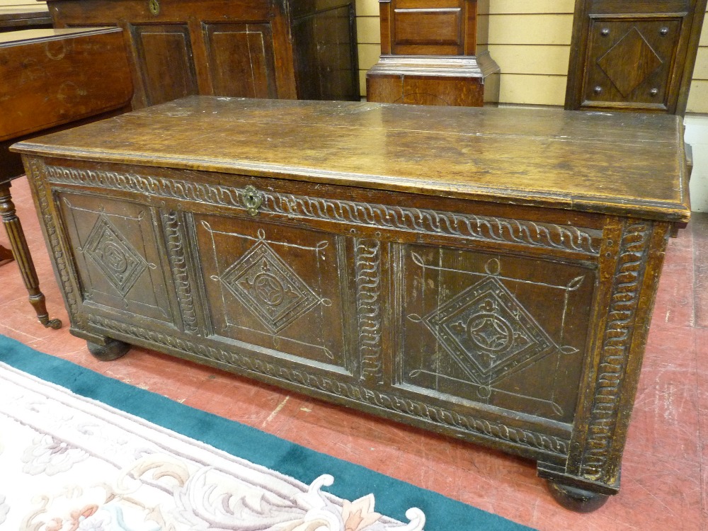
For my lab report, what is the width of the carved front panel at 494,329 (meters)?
0.35 meters

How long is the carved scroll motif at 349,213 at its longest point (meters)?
1.05 meters

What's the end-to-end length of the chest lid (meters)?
1.37 meters

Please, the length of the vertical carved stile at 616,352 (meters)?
0.46 meters

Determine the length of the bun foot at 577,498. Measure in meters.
0.11 meters

